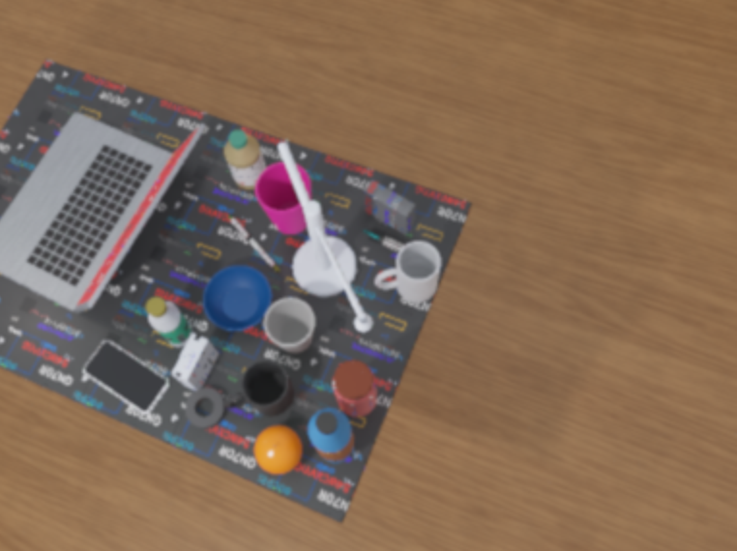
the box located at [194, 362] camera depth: 1.2 meters.
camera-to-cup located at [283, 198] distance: 1.3 meters.
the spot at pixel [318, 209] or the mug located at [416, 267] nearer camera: The spot at pixel [318, 209].
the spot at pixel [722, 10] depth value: 2.4 meters.
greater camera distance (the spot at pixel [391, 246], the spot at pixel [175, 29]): The spot at pixel [175, 29].
